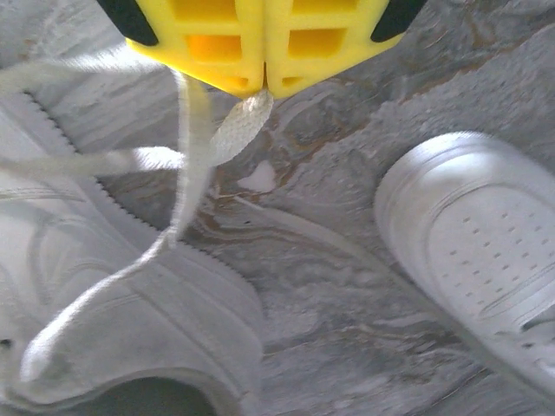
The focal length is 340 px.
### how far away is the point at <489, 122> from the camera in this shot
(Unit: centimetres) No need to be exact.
Estimated at 19 centimeters.

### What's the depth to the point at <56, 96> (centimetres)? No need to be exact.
I'd estimate 17 centimeters.

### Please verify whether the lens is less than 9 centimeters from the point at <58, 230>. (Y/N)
N.

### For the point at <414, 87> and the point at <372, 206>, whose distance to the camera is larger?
It would be the point at <372, 206>.

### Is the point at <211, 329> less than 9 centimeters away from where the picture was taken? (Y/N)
N.

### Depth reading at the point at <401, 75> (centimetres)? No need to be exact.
18 centimeters from the camera.

